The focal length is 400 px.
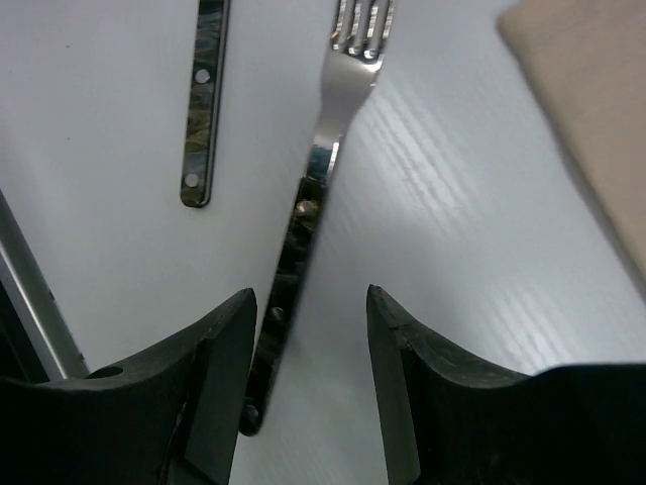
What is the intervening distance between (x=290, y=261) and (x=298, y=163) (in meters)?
0.042

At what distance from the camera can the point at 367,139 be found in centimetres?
16.3

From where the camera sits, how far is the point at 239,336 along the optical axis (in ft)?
0.392

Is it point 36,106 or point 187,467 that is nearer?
point 187,467

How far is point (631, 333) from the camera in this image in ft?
0.483

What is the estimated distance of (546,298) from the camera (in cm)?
15.2

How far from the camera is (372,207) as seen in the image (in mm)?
163

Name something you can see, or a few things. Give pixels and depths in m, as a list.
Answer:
- dark-handled steel fork [328,152]: 0.165 m

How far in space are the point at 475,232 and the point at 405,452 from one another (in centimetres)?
9.9

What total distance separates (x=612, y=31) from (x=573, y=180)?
55mm

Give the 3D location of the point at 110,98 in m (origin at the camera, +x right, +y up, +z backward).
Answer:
(-0.100, 0.068, -0.183)

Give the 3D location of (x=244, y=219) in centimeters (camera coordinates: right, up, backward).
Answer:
(-3.5, 1.1, -17.3)

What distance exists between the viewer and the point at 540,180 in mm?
152

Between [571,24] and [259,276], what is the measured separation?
0.156m

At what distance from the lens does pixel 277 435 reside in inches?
6.80

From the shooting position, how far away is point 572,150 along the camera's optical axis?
0.488 ft

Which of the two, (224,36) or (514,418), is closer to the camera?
(514,418)

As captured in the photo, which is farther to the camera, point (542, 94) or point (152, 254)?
point (152, 254)
